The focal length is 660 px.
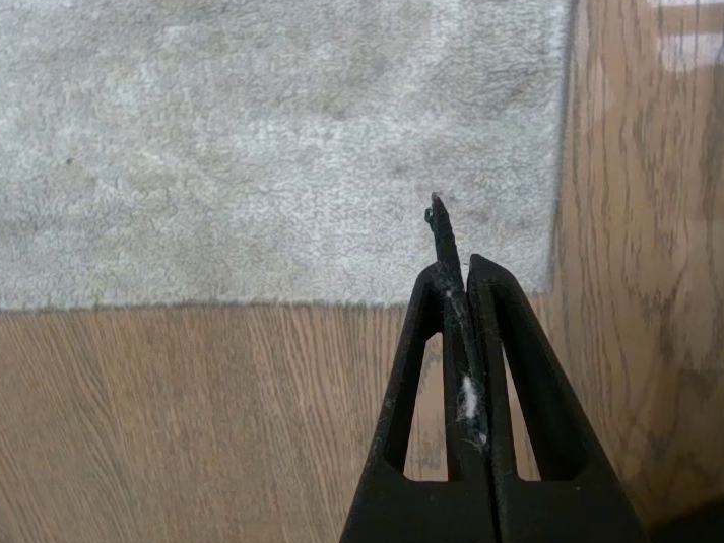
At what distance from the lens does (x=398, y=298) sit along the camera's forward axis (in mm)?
466

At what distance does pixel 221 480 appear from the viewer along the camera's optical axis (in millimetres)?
567

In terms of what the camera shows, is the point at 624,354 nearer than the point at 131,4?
No

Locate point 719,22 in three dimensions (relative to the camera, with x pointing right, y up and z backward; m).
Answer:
(0.226, 0.157, -0.409)

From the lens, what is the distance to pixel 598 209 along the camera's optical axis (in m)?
0.458

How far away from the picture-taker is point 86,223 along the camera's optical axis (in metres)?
0.488

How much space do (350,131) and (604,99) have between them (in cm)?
16.9

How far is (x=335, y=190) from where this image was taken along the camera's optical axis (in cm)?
45.4

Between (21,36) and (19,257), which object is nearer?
(21,36)

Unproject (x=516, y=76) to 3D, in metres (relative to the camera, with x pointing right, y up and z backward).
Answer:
(0.098, 0.122, -0.417)

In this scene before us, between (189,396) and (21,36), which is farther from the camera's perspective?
(189,396)

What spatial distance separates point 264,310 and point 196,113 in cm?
14.9

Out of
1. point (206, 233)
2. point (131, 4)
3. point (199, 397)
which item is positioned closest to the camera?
point (131, 4)

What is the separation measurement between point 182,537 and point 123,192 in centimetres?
31.8

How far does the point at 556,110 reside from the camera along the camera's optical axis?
0.428 meters

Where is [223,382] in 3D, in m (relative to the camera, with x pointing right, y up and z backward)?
(-0.109, -0.089, -0.533)

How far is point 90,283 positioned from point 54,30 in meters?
0.173

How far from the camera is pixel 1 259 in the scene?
0.507 m

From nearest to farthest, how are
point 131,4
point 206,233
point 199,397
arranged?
point 131,4 < point 206,233 < point 199,397

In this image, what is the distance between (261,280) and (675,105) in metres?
0.308

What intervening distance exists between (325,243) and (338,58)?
12.1 cm

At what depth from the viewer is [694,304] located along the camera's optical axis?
1.555 feet

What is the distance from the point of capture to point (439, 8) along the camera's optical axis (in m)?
0.410
